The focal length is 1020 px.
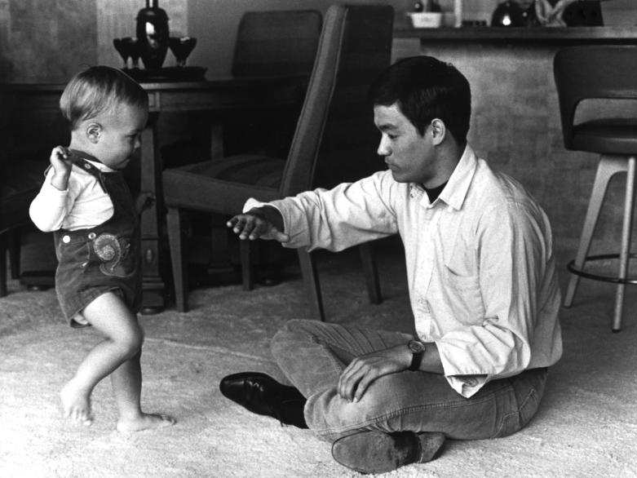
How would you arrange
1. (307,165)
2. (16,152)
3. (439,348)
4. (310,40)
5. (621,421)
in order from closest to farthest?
(439,348) < (621,421) < (307,165) < (16,152) < (310,40)

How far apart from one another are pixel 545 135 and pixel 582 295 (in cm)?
72

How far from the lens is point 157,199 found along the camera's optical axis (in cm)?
343

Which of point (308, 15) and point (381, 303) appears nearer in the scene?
point (381, 303)

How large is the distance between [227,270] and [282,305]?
38 cm

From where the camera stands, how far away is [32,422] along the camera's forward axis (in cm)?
238

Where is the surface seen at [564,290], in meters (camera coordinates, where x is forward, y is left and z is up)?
(3.70, -0.90, -0.19)

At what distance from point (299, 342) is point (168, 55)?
2.84 meters

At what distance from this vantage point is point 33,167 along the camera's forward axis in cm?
345

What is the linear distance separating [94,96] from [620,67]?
5.46ft

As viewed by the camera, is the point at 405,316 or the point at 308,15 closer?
the point at 405,316

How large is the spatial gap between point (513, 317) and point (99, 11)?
3.36 meters

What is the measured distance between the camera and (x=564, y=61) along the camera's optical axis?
3193 millimetres

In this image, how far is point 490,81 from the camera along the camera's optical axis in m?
4.03

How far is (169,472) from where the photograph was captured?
6.89ft

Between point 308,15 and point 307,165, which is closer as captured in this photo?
point 307,165

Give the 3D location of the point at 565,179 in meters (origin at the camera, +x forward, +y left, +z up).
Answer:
(4.03, -0.98, 0.24)

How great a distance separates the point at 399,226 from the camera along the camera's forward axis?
7.93 feet

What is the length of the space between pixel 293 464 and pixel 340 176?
1.34m

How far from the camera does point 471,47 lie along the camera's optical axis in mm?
4024

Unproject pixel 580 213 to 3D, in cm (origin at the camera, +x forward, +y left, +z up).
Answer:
(403, -104, 10)

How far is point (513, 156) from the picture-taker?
4078 mm

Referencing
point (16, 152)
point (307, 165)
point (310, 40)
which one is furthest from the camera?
point (310, 40)
